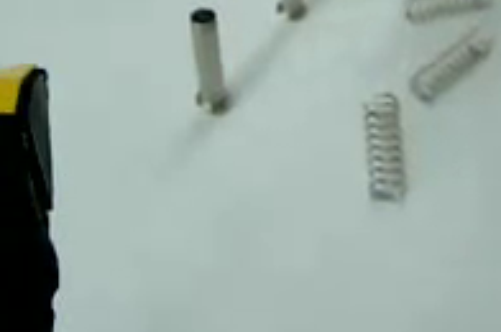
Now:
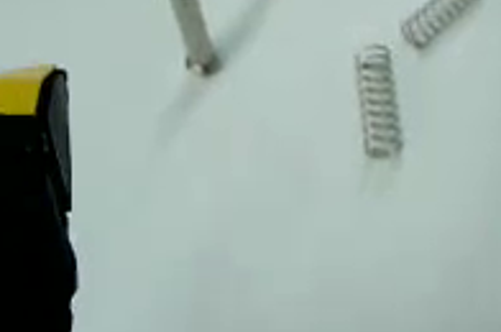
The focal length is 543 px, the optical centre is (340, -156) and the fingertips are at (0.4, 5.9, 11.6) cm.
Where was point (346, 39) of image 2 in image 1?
[355, 89]
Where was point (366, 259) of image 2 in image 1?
[368, 294]
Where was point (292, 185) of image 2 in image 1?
[297, 220]
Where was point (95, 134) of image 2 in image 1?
[97, 157]
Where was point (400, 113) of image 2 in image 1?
[406, 159]
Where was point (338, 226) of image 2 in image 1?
[341, 261]
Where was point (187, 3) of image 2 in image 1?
[208, 38]
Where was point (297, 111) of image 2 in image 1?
[305, 152]
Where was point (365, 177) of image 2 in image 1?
[370, 218]
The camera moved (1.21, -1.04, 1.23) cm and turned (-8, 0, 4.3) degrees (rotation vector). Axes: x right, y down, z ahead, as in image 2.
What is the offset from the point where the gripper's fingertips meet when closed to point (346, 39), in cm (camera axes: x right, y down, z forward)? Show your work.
In image 1: (355, 89)
Lens distortion: too large to triangulate
Estimated depth ≈ 24.9 cm
Right of the camera ≈ 0.3 cm
Down from the camera ≈ 9.4 cm
From the fingertips = (right, down, depth) - fingertips = (0.3, 9.4, 24.9) - (0.4, 5.9, 11.6) = (-0.1, 3.5, 13.3) cm
Would closing now pinch that exact spot? no
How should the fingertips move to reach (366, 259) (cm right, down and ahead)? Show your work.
In image 1: (368, 294)
Lens distortion: too large to triangulate
Estimated depth ≈ 15.7 cm
Right of the camera ≈ 1.0 cm
Down from the camera ≈ 15.4 cm
From the fingertips = (right, down, depth) - fingertips = (1.0, 15.4, 15.7) - (0.4, 5.9, 11.6) = (0.6, 9.5, 4.1) cm
Would closing now pinch that exact spot? no
